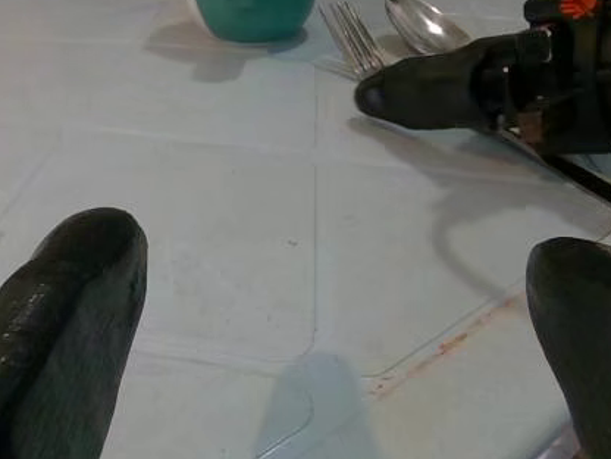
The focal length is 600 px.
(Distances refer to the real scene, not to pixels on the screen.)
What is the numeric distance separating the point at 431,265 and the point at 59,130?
16.9 centimetres

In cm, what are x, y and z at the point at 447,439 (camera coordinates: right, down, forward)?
(3.2, 4.7, 13.7)

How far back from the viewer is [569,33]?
202 millimetres

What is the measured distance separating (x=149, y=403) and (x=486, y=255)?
0.111 meters

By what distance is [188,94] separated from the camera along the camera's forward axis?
11.15 inches

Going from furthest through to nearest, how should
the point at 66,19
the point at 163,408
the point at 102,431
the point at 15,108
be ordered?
the point at 66,19 → the point at 15,108 → the point at 163,408 → the point at 102,431

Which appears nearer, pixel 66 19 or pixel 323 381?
pixel 323 381

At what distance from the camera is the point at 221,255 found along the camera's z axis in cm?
18.6

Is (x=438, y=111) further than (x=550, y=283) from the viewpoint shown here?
Yes

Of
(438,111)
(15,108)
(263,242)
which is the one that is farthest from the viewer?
(15,108)

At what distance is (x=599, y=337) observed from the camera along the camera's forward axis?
0.080m

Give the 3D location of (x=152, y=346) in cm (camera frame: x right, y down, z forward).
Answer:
(-4.0, 3.0, 15.5)

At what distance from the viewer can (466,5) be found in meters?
0.412

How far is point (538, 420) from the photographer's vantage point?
0.142m

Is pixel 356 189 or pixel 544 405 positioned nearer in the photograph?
pixel 544 405

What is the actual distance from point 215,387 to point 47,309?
0.279ft

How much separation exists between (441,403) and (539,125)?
0.380 feet

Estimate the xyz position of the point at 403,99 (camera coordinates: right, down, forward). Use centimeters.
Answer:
(3.9, -5.2, 23.7)

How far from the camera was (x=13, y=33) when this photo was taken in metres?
0.358

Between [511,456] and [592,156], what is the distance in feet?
0.488

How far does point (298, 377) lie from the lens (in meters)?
0.149

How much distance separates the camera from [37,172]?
224 mm

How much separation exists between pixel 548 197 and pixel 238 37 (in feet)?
0.634
